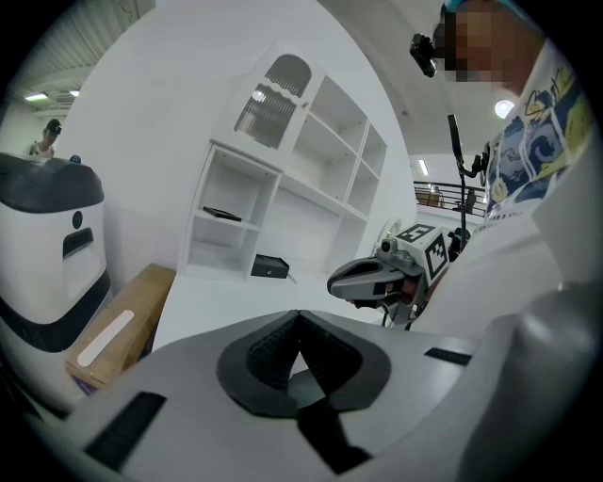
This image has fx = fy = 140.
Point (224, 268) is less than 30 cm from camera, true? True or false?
False
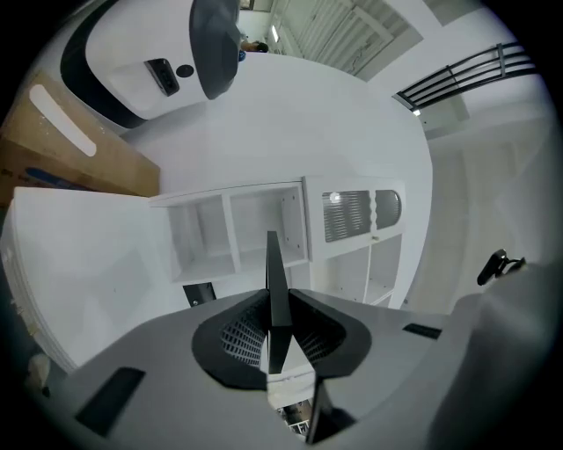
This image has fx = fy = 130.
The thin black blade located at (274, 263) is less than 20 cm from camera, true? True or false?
True
